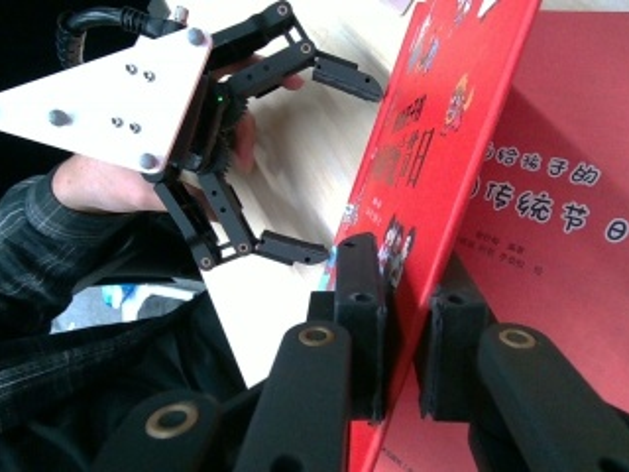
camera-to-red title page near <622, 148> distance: 15.5cm
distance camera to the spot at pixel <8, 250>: 34.9cm
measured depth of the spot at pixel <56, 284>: 37.9cm
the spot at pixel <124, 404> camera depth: 40.3cm
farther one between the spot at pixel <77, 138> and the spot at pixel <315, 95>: The spot at pixel <315, 95>
